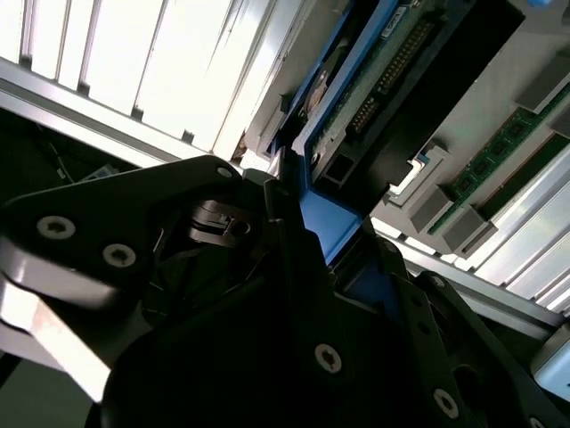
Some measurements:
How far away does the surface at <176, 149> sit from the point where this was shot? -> About 0.274 m.
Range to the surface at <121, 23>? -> About 0.229 m.
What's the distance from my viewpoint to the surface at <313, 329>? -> About 0.070 m.
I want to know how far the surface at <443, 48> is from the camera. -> About 0.094 m.
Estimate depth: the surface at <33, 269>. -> About 0.060 m.
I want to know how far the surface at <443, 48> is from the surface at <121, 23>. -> About 0.217 m.
